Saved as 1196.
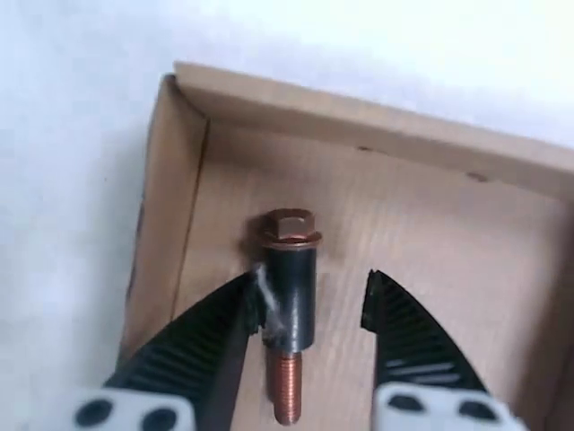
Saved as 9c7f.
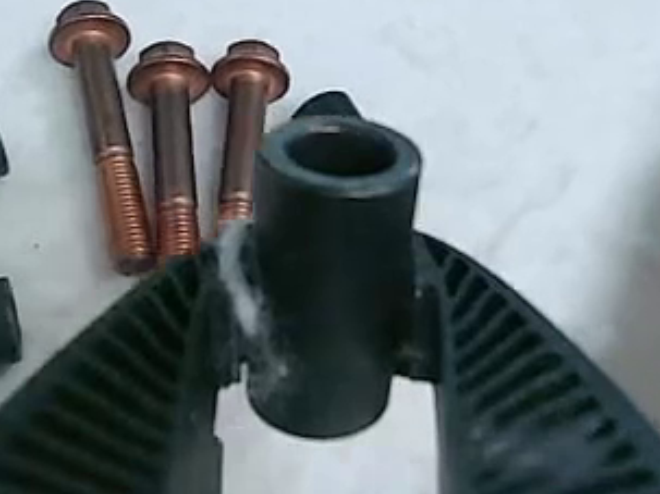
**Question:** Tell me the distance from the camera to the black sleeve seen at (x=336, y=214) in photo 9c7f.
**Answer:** From where the picture was taken, the black sleeve seen at (x=336, y=214) in photo 9c7f is about 118 mm away.

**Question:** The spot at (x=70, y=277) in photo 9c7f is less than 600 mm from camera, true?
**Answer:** yep

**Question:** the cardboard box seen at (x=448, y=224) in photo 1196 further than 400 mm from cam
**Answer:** nope

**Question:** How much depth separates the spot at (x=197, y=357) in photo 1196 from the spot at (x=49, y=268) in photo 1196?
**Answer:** Behind the spot at (x=197, y=357) in photo 1196, at a greater camera distance, sits the spot at (x=49, y=268) in photo 1196, by 47 mm.

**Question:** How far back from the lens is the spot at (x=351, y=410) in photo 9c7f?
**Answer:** The spot at (x=351, y=410) in photo 9c7f sits 135 mm from the camera.

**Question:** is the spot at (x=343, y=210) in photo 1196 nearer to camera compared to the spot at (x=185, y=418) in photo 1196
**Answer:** nope

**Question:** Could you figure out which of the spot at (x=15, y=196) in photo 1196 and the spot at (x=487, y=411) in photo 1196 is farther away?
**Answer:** Between the spot at (x=15, y=196) in photo 1196 and the spot at (x=487, y=411) in photo 1196, the one lying at greater depth is the spot at (x=15, y=196) in photo 1196.

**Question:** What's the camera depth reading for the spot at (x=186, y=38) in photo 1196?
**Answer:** The depth of the spot at (x=186, y=38) in photo 1196 is 129 mm.

